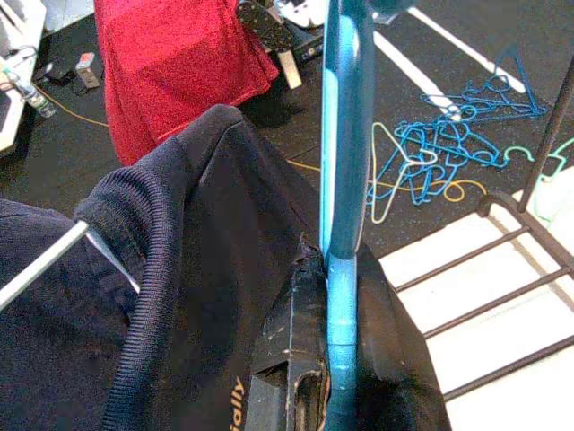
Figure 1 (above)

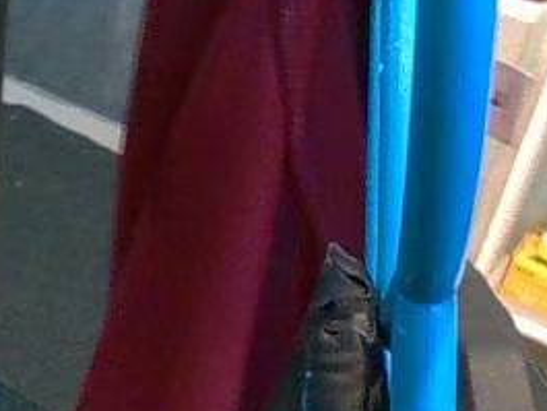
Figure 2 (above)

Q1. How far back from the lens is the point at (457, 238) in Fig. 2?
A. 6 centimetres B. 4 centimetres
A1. A. 6 centimetres

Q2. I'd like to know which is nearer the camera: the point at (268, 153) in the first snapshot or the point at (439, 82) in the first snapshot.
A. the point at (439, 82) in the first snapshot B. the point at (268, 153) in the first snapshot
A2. B. the point at (268, 153) in the first snapshot

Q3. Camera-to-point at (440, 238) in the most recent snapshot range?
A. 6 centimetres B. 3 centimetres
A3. A. 6 centimetres

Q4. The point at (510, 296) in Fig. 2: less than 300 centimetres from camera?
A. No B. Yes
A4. B. Yes

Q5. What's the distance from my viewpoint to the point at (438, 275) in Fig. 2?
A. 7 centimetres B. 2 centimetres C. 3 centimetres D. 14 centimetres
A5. A. 7 centimetres

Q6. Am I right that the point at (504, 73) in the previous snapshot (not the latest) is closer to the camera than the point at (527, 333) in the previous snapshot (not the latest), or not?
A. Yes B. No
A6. B. No

